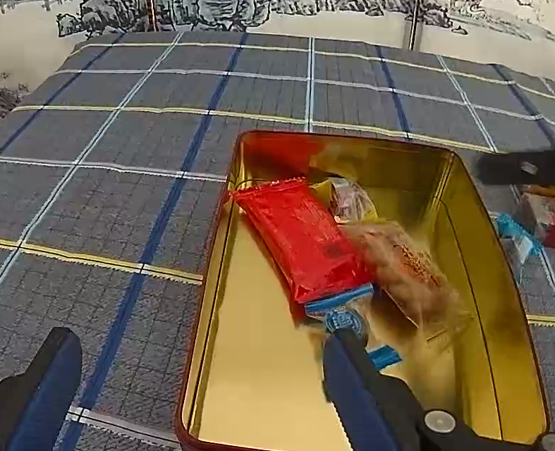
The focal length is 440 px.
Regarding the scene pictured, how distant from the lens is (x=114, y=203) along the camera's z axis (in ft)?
1.086

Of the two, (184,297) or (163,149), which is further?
(163,149)

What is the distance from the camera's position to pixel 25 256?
282 millimetres

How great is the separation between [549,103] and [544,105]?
21mm

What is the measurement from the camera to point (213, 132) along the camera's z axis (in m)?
0.417

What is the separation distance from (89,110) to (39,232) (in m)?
0.201

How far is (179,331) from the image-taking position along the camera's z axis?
25.0 cm

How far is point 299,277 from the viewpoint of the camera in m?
0.270

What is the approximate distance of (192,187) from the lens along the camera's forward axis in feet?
1.152

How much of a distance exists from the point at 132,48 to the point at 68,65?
103 mm

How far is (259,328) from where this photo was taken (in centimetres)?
25.6

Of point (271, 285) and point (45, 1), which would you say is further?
point (45, 1)

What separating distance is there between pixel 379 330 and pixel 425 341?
3.1 centimetres

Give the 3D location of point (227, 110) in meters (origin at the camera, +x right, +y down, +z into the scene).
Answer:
(-0.051, -0.122, 0.450)

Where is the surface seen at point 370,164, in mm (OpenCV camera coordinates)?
(76, -48, 343)

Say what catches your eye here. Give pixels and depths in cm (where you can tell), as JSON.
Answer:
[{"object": "clear rice-cracker packet", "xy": [405, 270]}, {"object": "blue candy", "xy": [342, 321]}, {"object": "gold tin", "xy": [247, 407], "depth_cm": 21.8}, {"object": "red packet", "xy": [300, 237], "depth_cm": 29.3}, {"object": "grey-red packet", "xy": [546, 216], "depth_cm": 31.4}, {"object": "small wrapped sweet", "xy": [350, 199], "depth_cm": 31.4}]

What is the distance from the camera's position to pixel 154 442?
0.646ft

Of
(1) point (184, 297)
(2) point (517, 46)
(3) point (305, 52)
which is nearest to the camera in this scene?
(1) point (184, 297)
